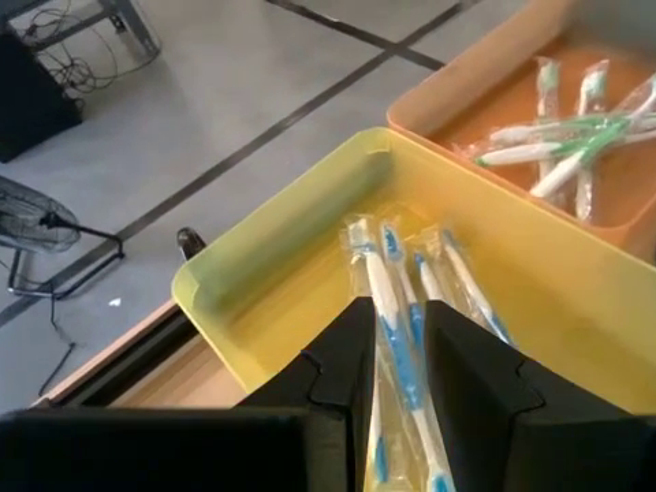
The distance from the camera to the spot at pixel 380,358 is 10.4 inches.
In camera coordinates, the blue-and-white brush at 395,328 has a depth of 10.8 inches.
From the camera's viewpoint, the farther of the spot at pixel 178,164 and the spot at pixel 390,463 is the spot at pixel 178,164.
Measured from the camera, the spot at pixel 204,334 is 10.1 inches away.
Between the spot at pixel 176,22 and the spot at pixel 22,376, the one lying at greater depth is the spot at pixel 176,22.
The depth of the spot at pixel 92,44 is 110.8 inches.
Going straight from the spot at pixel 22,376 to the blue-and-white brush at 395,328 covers 63.4 inches.
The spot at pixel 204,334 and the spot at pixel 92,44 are 125.1 inches apart.
